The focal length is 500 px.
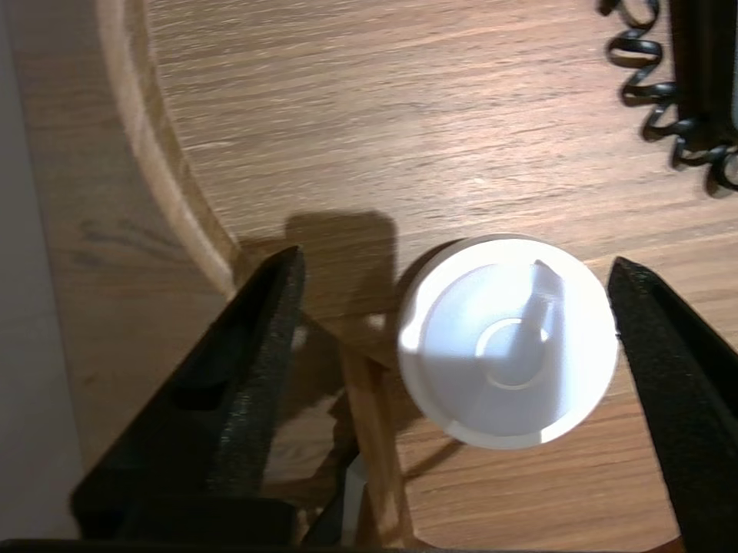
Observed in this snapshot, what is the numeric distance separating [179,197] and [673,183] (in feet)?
0.734

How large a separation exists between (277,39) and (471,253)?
0.140 metres

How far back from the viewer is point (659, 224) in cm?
21.7

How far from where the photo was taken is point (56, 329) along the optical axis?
867 mm

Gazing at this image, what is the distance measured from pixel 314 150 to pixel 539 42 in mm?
114

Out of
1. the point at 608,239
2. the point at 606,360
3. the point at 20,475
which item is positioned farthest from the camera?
the point at 20,475

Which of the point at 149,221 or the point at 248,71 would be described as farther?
the point at 149,221

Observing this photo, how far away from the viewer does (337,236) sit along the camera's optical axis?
0.784ft

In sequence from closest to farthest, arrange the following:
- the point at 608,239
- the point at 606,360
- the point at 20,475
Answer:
the point at 606,360 < the point at 608,239 < the point at 20,475

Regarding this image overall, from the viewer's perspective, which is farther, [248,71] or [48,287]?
[48,287]

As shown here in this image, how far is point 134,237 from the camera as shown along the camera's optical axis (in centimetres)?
83.6

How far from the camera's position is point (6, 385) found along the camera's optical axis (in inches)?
30.62

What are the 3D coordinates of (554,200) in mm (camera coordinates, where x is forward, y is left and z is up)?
(226, -86, 36)

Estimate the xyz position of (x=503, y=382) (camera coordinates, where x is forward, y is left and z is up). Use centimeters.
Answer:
(16.9, -4.6, -3.7)

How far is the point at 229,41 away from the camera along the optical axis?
23.2 cm

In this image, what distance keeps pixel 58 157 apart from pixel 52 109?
7.2 centimetres

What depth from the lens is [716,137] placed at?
0.638 feet

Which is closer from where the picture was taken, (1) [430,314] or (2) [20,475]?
(1) [430,314]

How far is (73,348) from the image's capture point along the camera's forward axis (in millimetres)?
870

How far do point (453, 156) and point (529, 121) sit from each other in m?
0.038

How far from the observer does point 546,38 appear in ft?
0.731

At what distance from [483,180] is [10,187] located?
2.755 ft

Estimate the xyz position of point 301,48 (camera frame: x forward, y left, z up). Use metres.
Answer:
(0.232, 0.030, 0.103)
